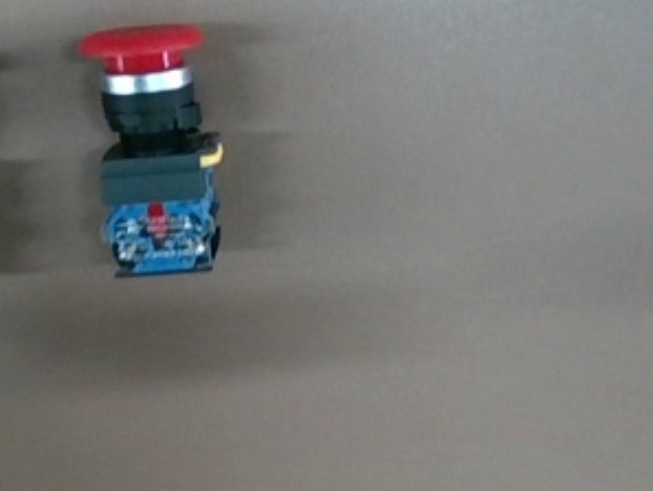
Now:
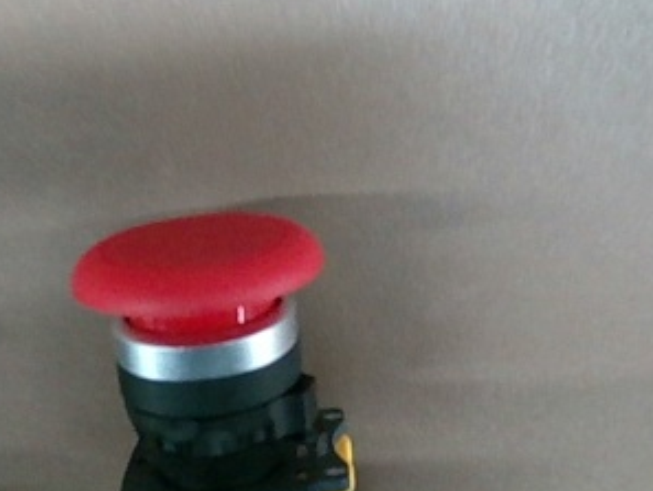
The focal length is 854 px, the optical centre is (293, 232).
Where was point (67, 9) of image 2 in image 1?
out of view
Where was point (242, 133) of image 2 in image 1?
out of view
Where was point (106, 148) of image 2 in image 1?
out of view
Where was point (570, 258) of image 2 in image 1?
[366, 22]
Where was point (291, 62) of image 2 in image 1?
out of view
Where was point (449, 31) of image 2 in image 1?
out of view
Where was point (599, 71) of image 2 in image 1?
out of view
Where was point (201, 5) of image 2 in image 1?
out of view
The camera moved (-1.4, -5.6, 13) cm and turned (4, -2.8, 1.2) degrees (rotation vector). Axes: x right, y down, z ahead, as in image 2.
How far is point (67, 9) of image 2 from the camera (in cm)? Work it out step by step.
Match in image 1: out of view, so can't triangulate
Estimated depth ≈ 15.4 cm
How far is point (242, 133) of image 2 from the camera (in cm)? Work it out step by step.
Match in image 1: out of view, so can't triangulate
Estimated depth ≈ 15.8 cm
